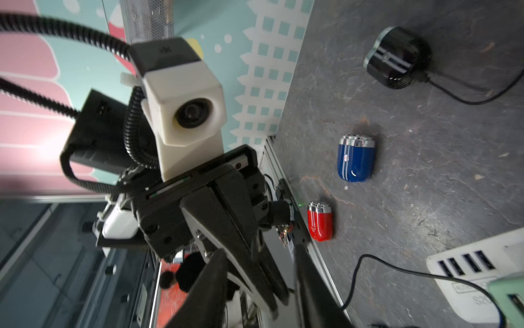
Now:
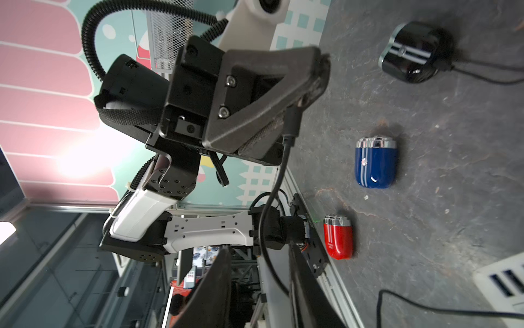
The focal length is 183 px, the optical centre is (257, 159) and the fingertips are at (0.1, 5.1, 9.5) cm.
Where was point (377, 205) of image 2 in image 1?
[355, 196]
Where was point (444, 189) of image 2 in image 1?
[411, 187]
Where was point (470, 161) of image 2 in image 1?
[433, 165]
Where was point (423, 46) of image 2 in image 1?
[405, 55]
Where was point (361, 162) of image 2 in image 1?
[343, 158]
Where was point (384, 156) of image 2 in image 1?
[364, 154]
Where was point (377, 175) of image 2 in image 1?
[356, 170]
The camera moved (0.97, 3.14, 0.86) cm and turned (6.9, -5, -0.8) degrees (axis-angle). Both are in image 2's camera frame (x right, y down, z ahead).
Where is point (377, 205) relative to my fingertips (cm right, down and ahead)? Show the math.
Match in image 1: (355, 196)
Lens distortion: small
With the camera's turn undone = (355, 196) rotated by (-6.9, 5, 0.8) degrees = (380, 224)
Parallax in y = 224 - 205 = 19 px
Pixels from centre = 224 - 159 = 65 px
Depth = (focal length · move down - pixels from centre · move ahead) / parallax = (183 · 3.14 - 65 · 0.86) / 19 = (574.62 - 55.9) / 19 = 518.72 / 19 = 27.3 cm
Right of the camera ≈ 17.9 cm
Down from the camera ≈ 6.5 cm
From the fingertips = (right, down, depth) - fingertips = (17.9, 6.5, 27.3) - (0.1, 5.1, 9.5) = (17.8, 1.4, 17.8) cm
Would the fingertips close on that exact spot? no
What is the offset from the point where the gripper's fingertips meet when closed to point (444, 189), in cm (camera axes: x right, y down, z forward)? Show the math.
Match in image 1: (411, 187)
Lens distortion: small
With the camera's turn undone = (411, 187) rotated by (-6.9, 5, 0.8) degrees = (445, 216)
Parallax in y = 216 - 189 = 27 px
Pixels from centre = 216 - 159 = 57 px
Depth = (focal length · move down - pixels from centre · move ahead) / parallax = (183 · 3.14 - 57 · 0.86) / 27 = (574.62 - 49.02) / 27 = 525.6 / 27 = 19.5 cm
Right of the camera = (x - centre x) · depth / focal length = (444 - 257) · 19.5 / 183 = 19.9 cm
Down from the camera = (y - centre y) · depth / focal length = (189 - 159) · 19.5 / 183 = 3.2 cm
From the fingertips = (right, down, depth) - fingertips = (19.9, 3.2, 19.5) - (0.1, 5.1, 9.5) = (19.8, -1.9, 10.0) cm
Would the fingertips close on that exact spot? no
